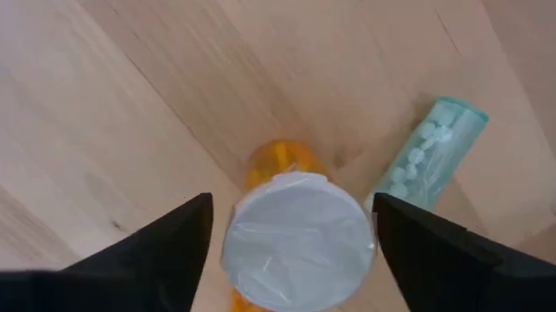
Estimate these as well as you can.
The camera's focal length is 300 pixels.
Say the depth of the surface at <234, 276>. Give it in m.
The depth is 0.088 m.
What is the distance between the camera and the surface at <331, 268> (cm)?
Approximately 8.9 cm.
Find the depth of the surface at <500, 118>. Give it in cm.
Depth: 14.9 cm.
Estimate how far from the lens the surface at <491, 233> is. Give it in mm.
167 mm from the camera.
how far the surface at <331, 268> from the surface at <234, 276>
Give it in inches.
It comes to 1.1 in.
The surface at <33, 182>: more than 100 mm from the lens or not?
Yep.
